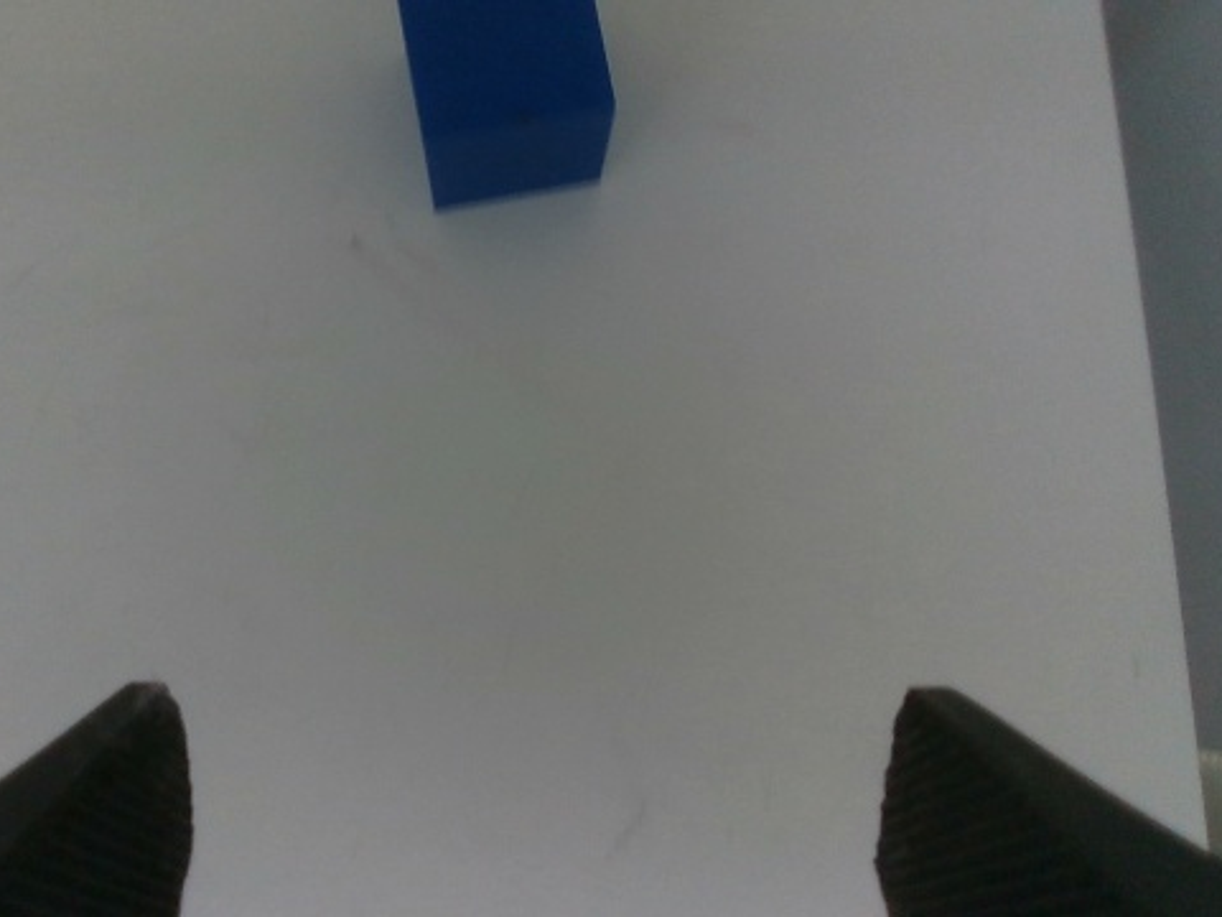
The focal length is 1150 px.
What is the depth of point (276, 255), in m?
0.35
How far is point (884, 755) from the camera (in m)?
0.32
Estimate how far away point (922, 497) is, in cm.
33.3
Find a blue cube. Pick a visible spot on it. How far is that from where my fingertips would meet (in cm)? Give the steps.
Where the fingertips would meet: pixel (543, 763), depth ~ 11.9 cm
Blue cube: pixel (510, 64), depth ~ 30.4 cm
Forward = object depth - fingertip depth = 30.4 - 11.9 = 18.5 cm
Right of the fingertips ~ 0.2 cm
Down from the fingertips ~ -13.4 cm
Straight-line distance = sqrt(forward**2 + right**2 + down**2) = sqrt(18.5**2 + 0.2**2 + (-13.4)**2) = 22.8 cm
